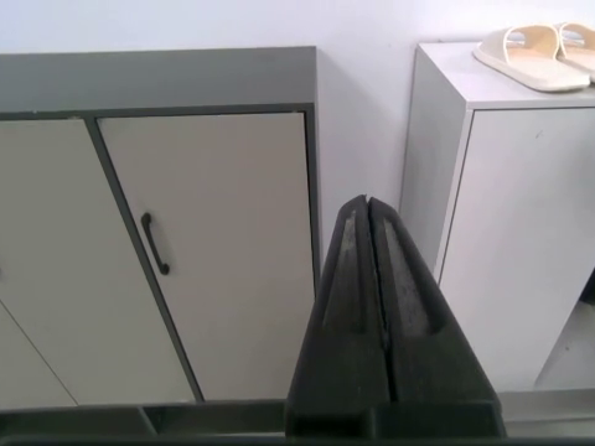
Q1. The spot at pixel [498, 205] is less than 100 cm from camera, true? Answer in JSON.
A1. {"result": true}

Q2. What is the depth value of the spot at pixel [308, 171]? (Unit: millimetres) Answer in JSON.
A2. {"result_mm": 519}

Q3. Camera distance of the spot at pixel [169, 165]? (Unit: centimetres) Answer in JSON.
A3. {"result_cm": 52.0}

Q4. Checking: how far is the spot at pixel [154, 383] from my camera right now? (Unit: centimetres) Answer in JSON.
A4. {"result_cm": 81.1}

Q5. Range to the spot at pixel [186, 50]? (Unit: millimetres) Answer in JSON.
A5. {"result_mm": 706}

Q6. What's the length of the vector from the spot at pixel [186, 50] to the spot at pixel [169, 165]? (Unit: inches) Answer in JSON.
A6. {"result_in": 11.4}

